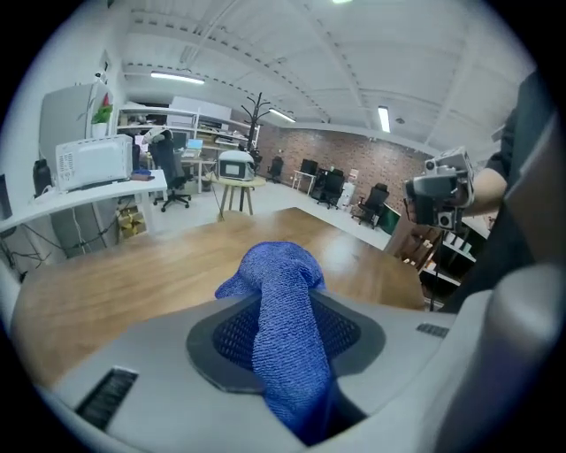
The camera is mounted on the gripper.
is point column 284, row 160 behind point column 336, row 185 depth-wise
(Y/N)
Y
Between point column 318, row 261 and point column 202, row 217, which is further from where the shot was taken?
Point column 202, row 217
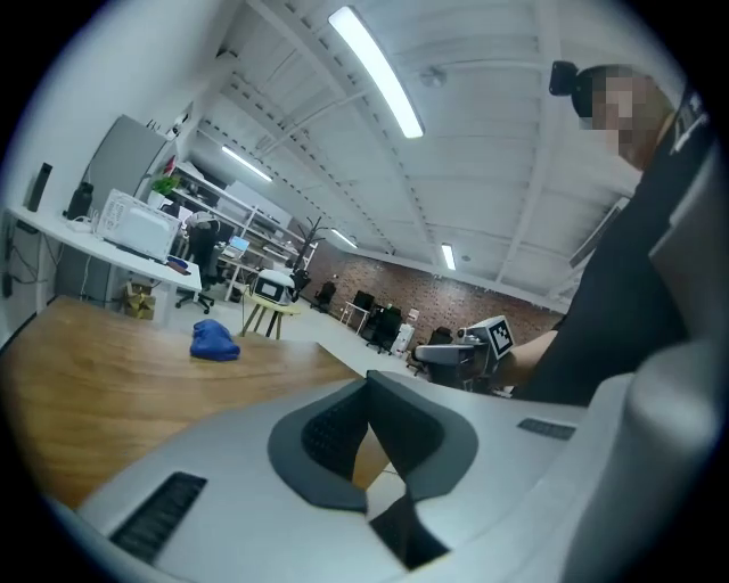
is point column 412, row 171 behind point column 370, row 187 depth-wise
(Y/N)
N
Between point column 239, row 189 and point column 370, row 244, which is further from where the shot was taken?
Point column 370, row 244
